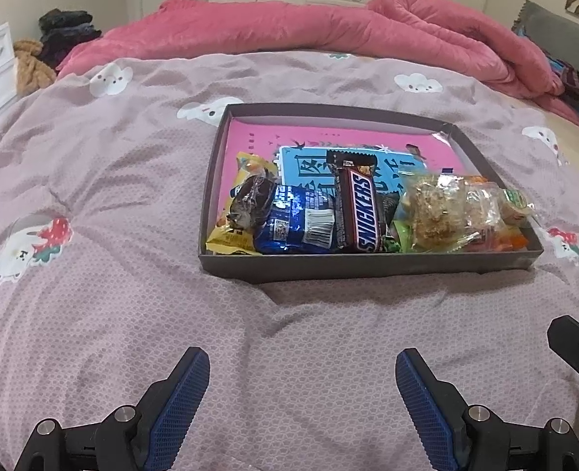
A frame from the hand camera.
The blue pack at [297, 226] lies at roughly 21cm from the camera.
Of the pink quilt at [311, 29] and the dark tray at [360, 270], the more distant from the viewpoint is the pink quilt.
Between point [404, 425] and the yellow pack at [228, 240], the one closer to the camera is point [404, 425].
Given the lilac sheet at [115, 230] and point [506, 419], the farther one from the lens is the lilac sheet at [115, 230].
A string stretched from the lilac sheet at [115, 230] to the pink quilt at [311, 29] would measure 67cm.
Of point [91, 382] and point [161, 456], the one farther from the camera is point [91, 382].
